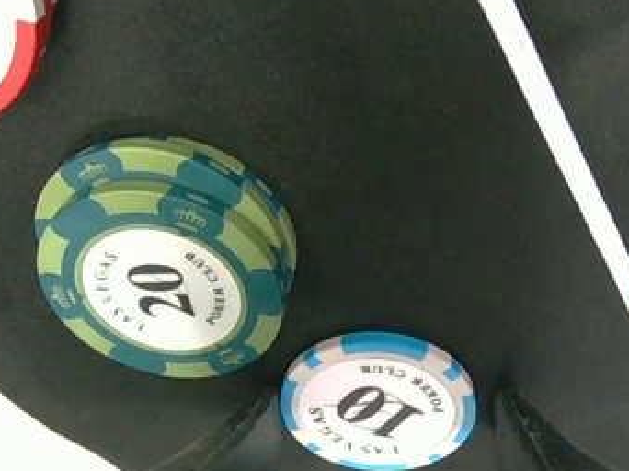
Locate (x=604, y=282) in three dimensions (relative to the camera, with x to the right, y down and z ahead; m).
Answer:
(0.051, 0.008, 0.121)

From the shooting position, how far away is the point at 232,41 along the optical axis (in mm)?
106

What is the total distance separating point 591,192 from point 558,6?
0.100 feet

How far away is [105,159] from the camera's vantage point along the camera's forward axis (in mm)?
114

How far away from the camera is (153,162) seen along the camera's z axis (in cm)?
11.3

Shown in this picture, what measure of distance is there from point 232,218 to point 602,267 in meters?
0.062

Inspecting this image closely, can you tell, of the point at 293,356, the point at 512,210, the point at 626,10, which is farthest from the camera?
the point at 293,356

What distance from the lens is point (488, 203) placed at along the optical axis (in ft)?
0.378

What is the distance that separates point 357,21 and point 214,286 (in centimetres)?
4.8

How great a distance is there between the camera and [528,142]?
0.108m

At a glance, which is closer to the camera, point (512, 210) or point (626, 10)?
point (626, 10)

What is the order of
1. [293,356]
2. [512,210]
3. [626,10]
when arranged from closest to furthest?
[626,10], [512,210], [293,356]

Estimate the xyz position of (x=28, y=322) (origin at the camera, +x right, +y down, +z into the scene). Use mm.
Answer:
(-54, 17, 146)

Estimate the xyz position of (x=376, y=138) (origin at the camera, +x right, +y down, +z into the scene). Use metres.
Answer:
(0.010, -0.014, 0.112)

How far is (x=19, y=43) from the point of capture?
100 mm

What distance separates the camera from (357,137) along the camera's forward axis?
11.2 cm

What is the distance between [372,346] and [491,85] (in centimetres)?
5.4

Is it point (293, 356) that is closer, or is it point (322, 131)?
point (322, 131)

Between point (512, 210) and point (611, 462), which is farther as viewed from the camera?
point (611, 462)

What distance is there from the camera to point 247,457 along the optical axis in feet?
0.382

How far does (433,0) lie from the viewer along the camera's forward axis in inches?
3.87

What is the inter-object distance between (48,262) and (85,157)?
19 mm

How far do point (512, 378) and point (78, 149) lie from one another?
8.8 centimetres
